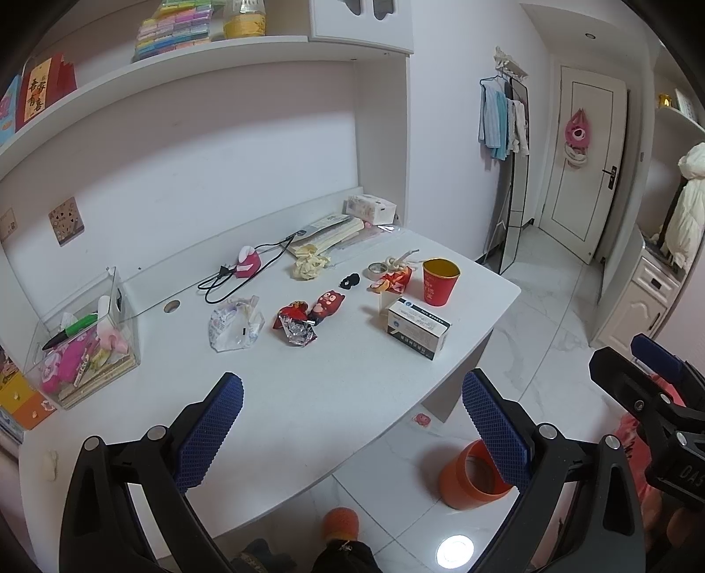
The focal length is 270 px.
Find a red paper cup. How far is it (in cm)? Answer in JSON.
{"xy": [439, 282], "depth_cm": 48.7}
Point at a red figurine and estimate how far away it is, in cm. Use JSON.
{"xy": [326, 305], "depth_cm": 50.2}
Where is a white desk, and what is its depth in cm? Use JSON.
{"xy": [334, 388], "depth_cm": 40.0}
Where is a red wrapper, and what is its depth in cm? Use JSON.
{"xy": [394, 281], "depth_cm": 55.6}
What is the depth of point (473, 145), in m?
1.150
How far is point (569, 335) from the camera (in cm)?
131.4
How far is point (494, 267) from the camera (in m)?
1.868
